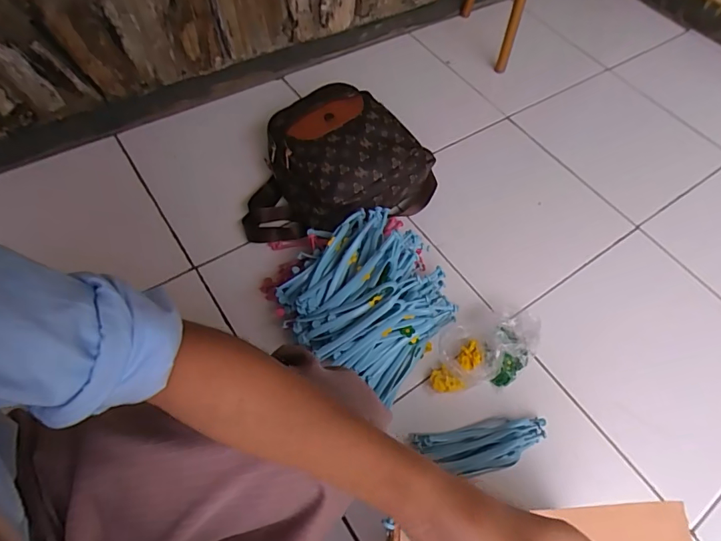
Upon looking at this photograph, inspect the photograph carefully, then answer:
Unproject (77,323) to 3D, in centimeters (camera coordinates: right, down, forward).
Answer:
(-15.2, 2.9, 25.1)

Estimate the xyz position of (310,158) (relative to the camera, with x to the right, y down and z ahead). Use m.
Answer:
(-0.083, -0.191, 0.773)

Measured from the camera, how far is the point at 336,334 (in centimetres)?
66.8

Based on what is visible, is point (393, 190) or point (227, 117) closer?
point (393, 190)

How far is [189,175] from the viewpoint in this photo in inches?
38.21

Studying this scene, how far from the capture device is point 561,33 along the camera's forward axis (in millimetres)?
1163

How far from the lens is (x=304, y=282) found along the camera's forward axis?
28.24 inches

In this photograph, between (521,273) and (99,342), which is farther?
(521,273)

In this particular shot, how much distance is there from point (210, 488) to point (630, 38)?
142.9cm

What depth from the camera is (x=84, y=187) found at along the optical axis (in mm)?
926

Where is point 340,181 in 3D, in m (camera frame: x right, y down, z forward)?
(-0.031, -0.150, 0.756)

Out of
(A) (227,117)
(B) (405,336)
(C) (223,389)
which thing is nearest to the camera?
(C) (223,389)

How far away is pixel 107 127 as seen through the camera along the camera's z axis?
0.908 meters

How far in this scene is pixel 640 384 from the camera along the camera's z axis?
2.578 ft

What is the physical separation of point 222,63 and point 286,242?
1.447 ft

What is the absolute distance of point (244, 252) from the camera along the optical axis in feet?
2.679

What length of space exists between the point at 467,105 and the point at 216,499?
0.965 metres

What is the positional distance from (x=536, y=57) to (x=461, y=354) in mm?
832

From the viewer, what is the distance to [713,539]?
0.615m

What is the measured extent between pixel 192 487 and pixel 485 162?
860mm

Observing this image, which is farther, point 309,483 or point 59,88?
point 59,88

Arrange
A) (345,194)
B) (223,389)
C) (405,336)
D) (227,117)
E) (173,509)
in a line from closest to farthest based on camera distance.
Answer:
(223,389)
(173,509)
(405,336)
(345,194)
(227,117)

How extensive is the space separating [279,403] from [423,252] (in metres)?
0.569
